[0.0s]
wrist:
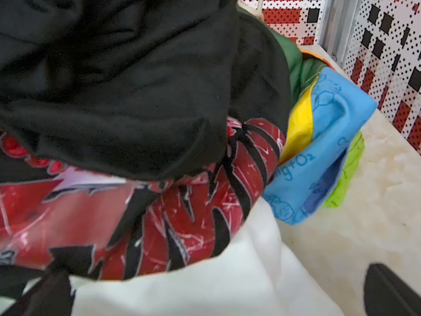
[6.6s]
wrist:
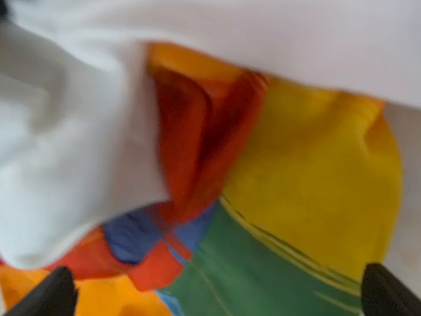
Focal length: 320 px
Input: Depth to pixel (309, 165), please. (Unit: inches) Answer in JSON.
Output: {"result_in": 4.3}
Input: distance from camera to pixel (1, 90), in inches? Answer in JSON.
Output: {"result_in": 3.2}
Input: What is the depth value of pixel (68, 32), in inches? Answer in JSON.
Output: {"result_in": 3.2}
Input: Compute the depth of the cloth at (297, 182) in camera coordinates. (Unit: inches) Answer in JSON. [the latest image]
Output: {"result_in": 4.5}
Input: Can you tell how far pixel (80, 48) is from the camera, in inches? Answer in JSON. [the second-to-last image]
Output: {"result_in": 4.3}
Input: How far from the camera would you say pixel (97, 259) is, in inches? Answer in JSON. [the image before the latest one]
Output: {"result_in": 4.0}
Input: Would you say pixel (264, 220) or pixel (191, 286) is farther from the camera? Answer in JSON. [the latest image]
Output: {"result": "pixel (191, 286)"}
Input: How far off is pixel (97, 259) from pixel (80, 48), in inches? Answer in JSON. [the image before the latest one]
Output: {"result_in": 2.6}
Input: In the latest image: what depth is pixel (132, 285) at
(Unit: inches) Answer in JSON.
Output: {"result_in": 6.6}
